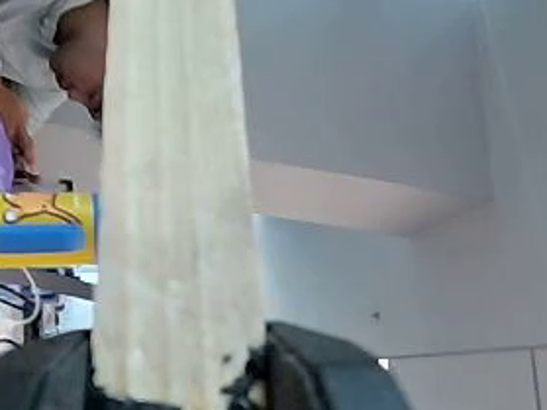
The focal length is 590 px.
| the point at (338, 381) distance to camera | 7.1 cm |
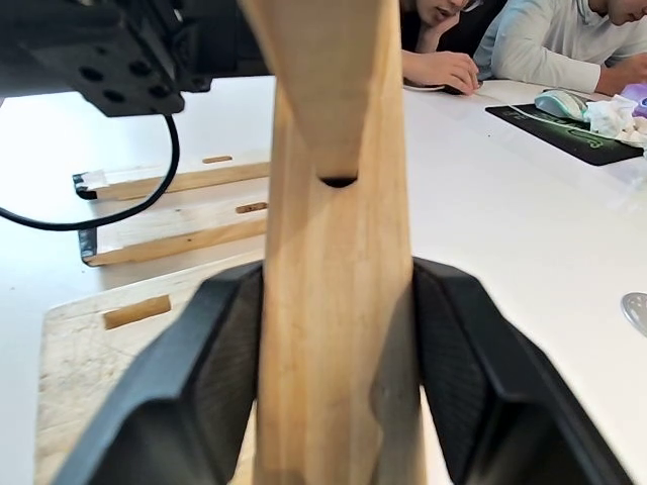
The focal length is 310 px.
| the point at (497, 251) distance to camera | 30.1 cm |
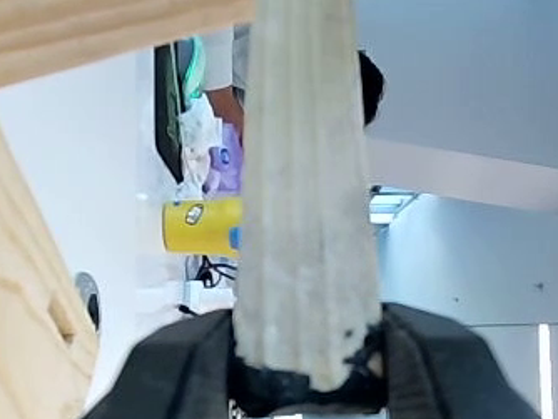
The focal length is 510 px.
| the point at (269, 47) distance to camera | 12.1 cm |
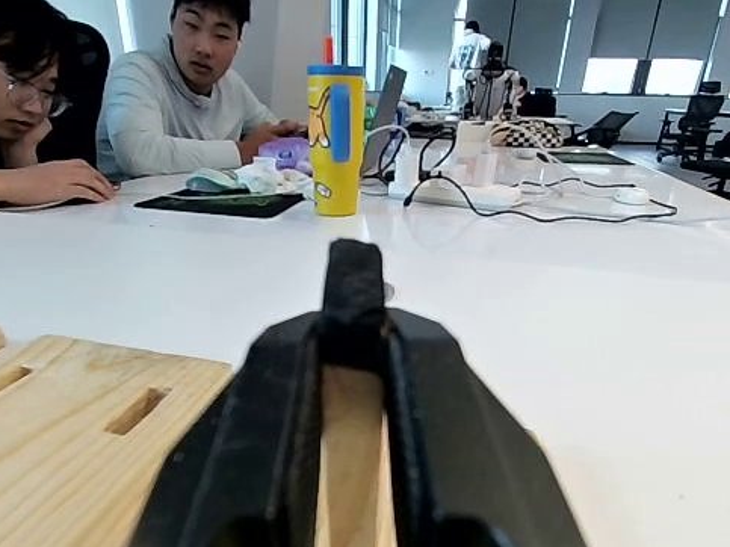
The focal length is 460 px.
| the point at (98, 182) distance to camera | 67.0 cm |
